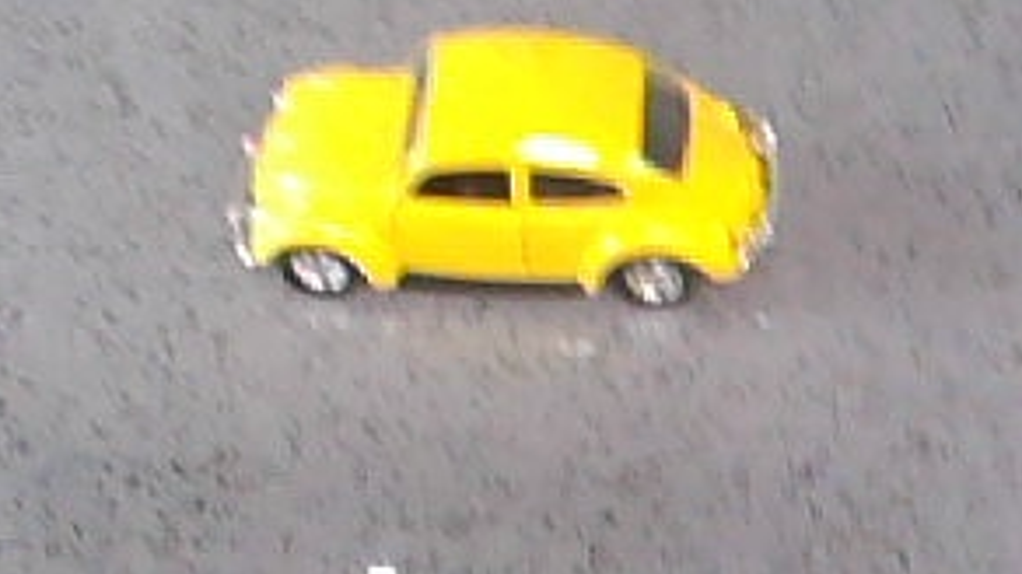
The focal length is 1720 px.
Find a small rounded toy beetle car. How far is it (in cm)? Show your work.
Position in the image: (533, 155)
Opposite edges: (248, 156), (776, 173)
Apparent span = √((776 − 248)² + (173 − 156)²) = 528 px
True span ≈ 10.9 cm
Distance = focal length × true span / apparent span = 1720 × 10.9 / 528 = 35.5 cm
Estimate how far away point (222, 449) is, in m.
0.343
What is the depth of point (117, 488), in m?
0.340
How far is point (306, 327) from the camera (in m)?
0.358
